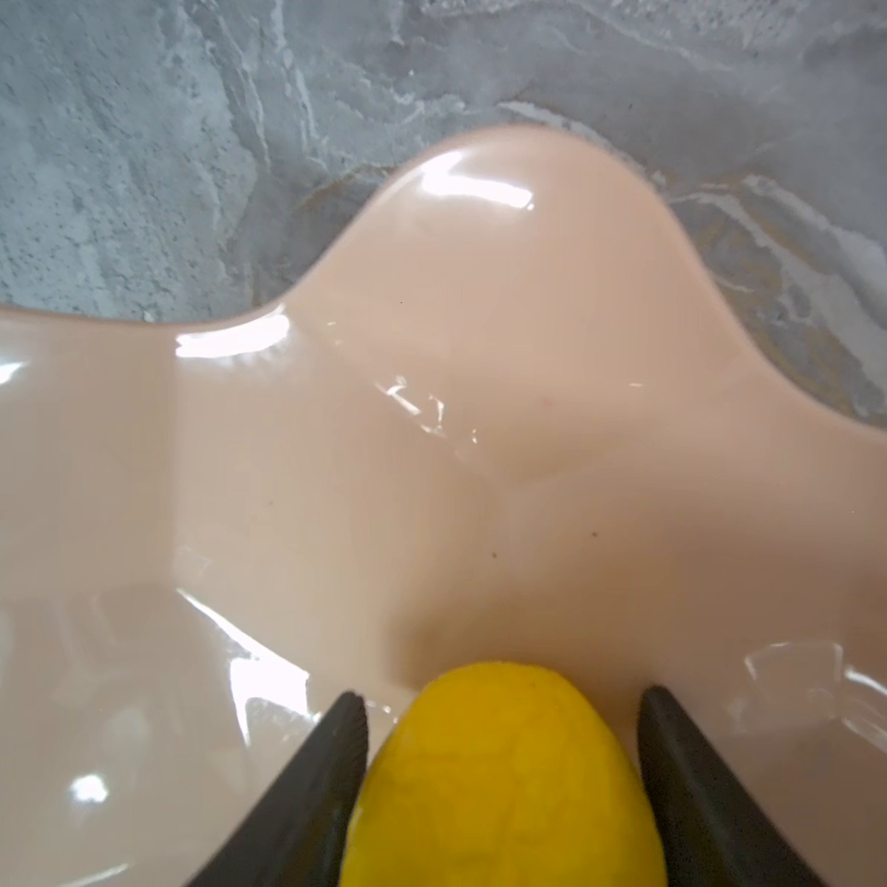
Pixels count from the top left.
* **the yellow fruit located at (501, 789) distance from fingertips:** 0.9 in.
